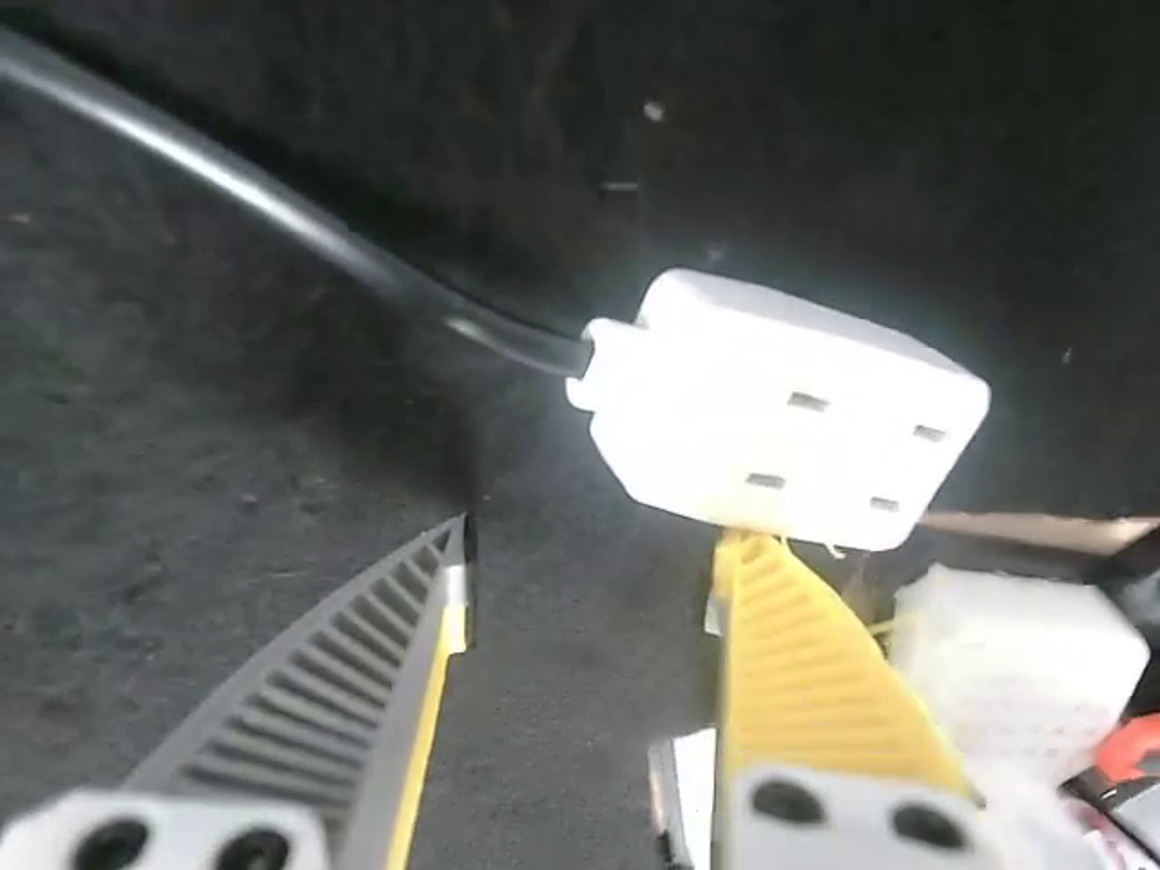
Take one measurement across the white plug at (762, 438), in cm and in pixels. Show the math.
True span ≈ 3.3 cm
Endpoints: (733, 526), (809, 303)
Span in pixels = √((809 - 733)² + (526 - 303)²) = 236 px
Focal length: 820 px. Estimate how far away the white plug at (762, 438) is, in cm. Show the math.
Distance = focal length · true span / span in pixels = 820 · 3.3 / 236 = 11.5 cm
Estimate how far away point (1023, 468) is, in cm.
15.2
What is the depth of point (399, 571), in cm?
11.1
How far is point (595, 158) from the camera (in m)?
0.106
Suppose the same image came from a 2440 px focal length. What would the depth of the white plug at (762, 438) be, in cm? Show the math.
Distance = focal length · true span / span in pixels = 2440 · 3.3 / 236 = 34.1 cm
